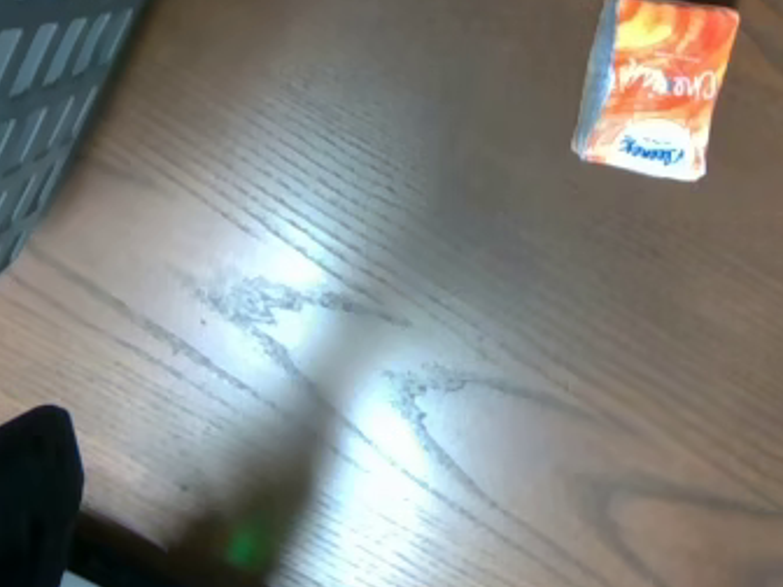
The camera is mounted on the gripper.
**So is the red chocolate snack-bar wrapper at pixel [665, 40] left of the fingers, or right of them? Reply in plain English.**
I'd say right.

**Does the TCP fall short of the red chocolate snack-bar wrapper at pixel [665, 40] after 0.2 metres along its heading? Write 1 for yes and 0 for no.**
1

